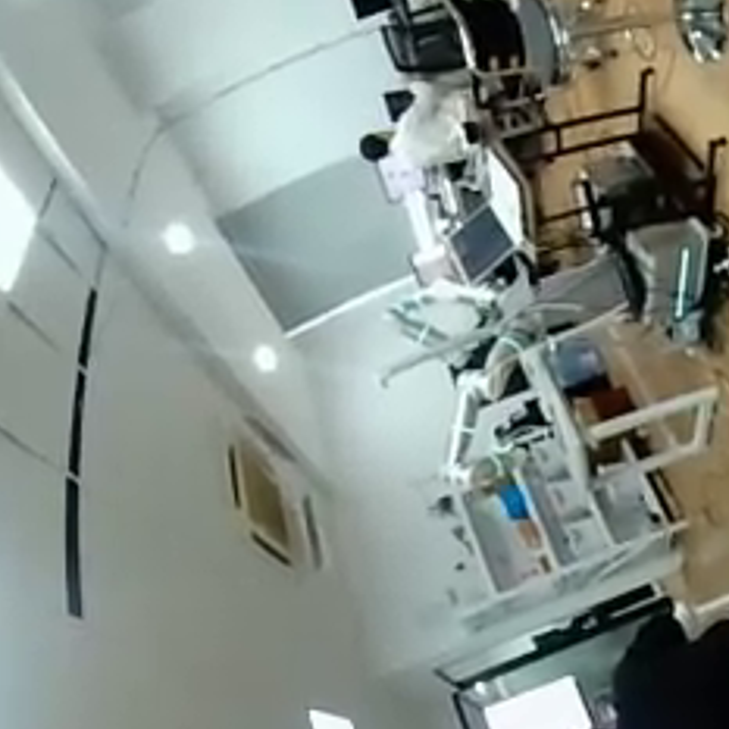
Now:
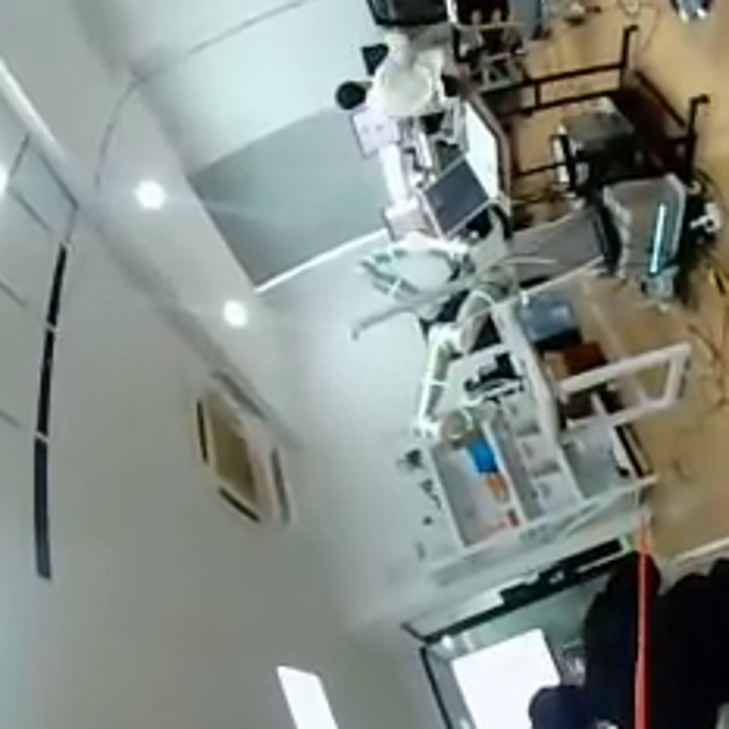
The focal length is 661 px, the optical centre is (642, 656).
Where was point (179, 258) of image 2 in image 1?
[209, 302]
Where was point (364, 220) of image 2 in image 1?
[392, 267]
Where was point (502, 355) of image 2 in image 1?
[531, 401]
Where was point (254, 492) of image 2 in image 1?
[287, 537]
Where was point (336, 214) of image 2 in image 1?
[364, 260]
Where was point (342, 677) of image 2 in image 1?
[374, 722]
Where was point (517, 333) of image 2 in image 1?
[546, 379]
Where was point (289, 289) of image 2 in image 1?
[319, 335]
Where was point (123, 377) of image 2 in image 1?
[154, 419]
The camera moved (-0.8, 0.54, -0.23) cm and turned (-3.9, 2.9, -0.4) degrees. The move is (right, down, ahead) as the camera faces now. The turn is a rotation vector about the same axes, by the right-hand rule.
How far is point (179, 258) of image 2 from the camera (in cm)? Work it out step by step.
In image 1: (209, 302)
Lens distortion: too large to triangulate
Estimated depth ≈ 300.4 cm
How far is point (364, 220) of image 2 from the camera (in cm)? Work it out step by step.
In image 1: (392, 267)
Lens distortion: too large to triangulate
Estimated depth ≈ 467.5 cm
